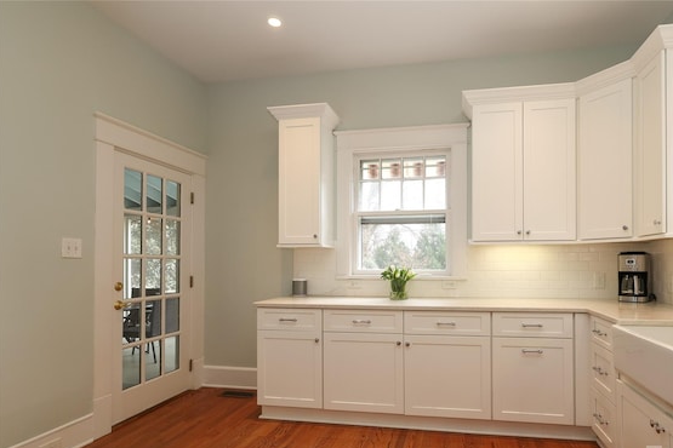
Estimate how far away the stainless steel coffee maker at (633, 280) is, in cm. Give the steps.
Edge pixels: (636, 251), (636, 302)
Real span ≈ 37.1 cm
Span in the image = 302 - 251 = 51 px
Focal length ≈ 390 px
Distance from the camera = focal length · real span / span in the image = 390 · 37.1 / 51 = 283.7 cm
